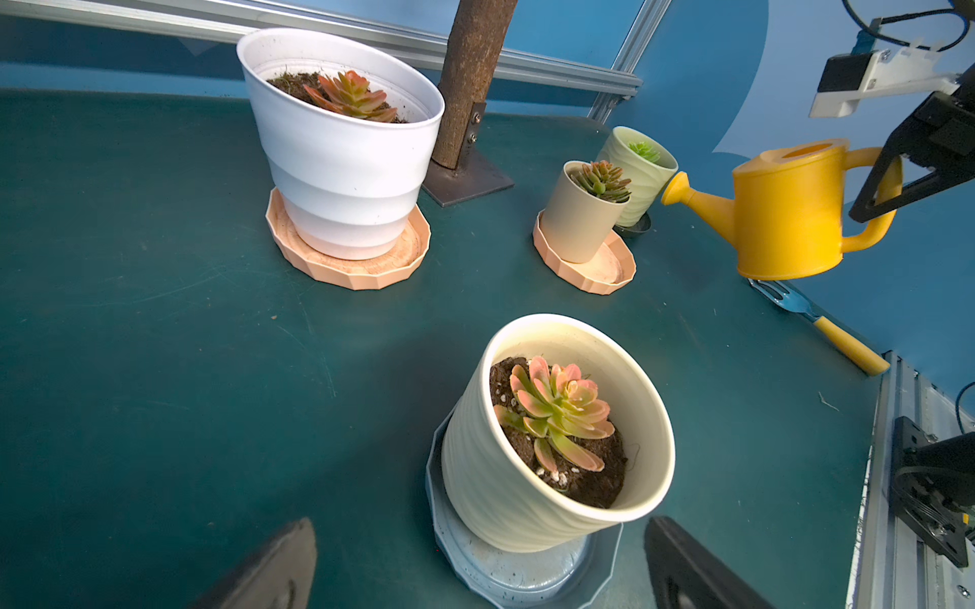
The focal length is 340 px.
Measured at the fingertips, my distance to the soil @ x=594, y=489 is 10 cm.
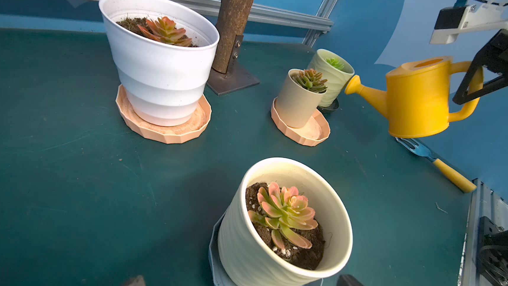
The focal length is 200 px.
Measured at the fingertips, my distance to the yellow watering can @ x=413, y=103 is 44 cm.
